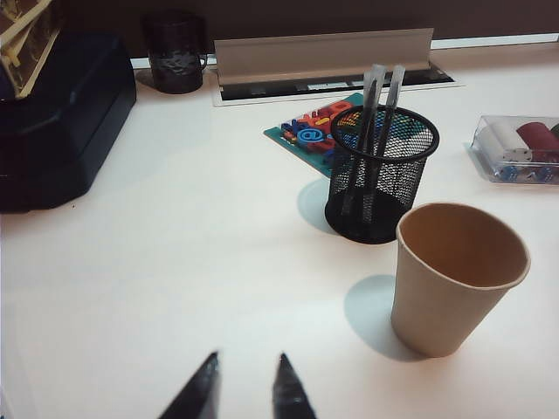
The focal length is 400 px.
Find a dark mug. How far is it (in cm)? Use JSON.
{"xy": [175, 50], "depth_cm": 56.5}
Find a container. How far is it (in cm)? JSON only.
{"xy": [383, 179], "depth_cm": 32.1}
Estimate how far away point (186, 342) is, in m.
0.292
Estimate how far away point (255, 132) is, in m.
0.519
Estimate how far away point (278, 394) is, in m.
0.265
